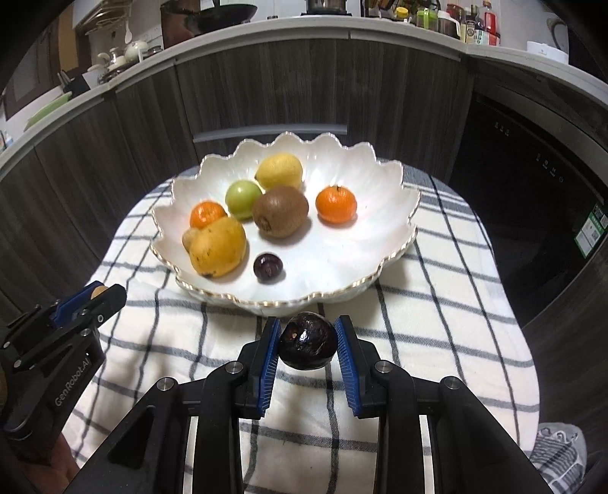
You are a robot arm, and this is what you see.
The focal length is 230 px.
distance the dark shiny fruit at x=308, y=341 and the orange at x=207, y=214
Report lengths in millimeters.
195 millimeters
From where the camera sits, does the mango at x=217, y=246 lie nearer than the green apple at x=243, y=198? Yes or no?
yes
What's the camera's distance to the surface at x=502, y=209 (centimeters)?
42.9 centimeters
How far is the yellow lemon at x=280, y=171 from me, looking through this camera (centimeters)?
27.9 centimeters
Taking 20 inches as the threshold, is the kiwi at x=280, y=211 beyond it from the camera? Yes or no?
no
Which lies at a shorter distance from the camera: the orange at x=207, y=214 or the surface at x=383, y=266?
the surface at x=383, y=266
